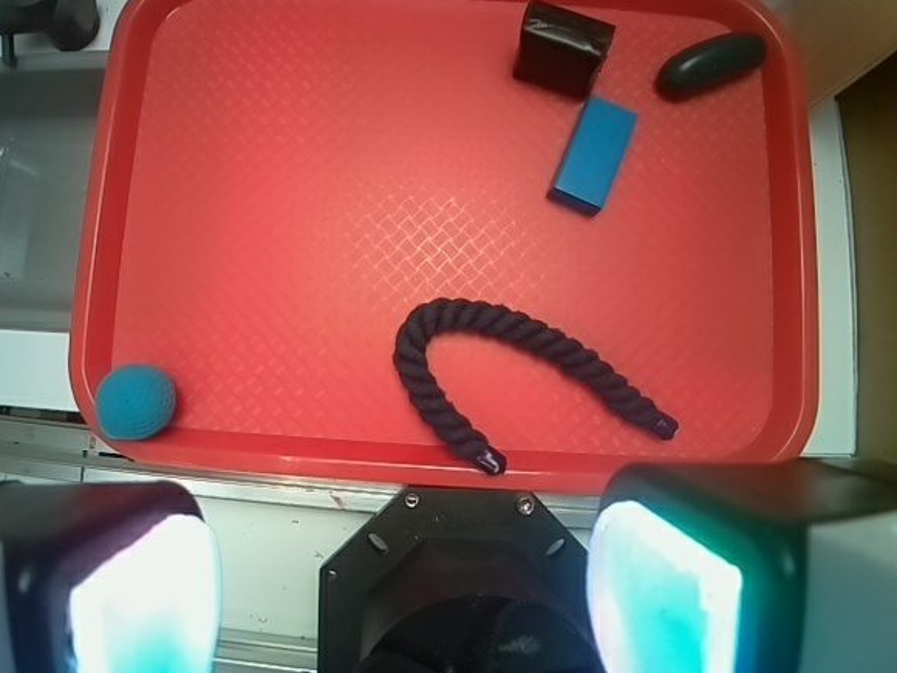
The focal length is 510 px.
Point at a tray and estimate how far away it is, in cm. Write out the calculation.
Pixel: (327, 158)
Edges: (89, 202), (813, 240)
Apparent span = sqrt((813 - 89)**2 + (240 - 202)**2) = 725 px
Real span ~ 44.3 cm
Distance from the camera = focal length * real span / apparent span = 510 * 44.3 / 725 = 31.2 cm
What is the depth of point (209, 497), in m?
0.312
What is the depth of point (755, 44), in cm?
29.5
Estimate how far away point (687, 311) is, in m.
0.302
